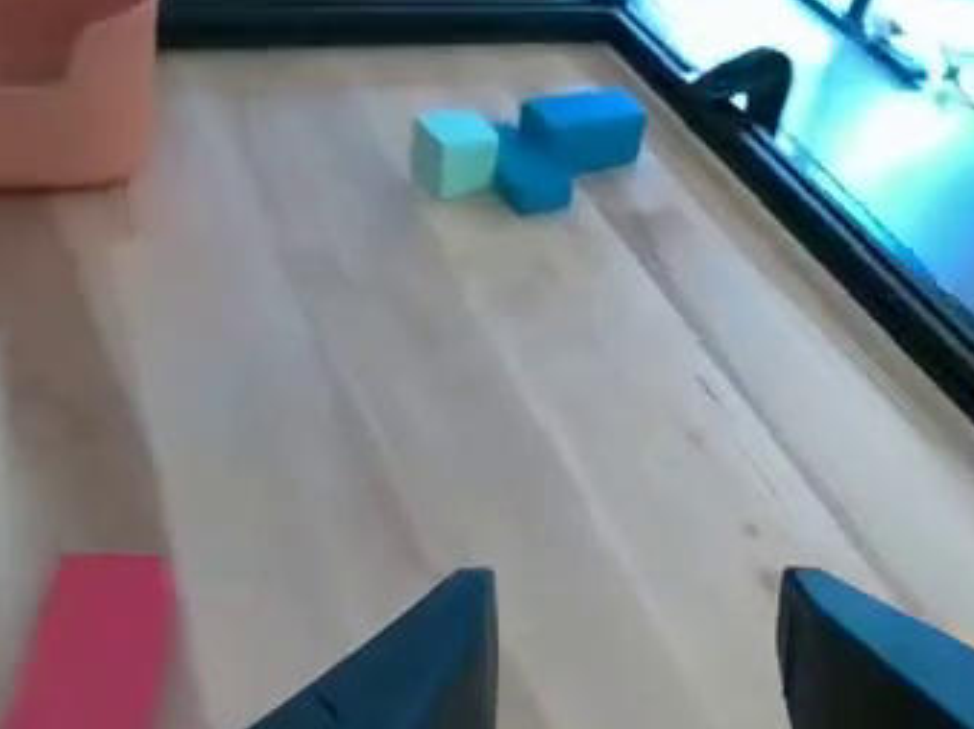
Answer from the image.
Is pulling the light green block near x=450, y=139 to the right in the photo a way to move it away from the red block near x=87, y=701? yes
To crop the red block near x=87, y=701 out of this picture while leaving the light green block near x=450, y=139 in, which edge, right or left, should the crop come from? left
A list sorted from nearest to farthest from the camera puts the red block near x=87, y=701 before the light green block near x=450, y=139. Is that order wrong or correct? correct
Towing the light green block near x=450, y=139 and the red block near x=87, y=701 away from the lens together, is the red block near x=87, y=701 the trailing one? yes
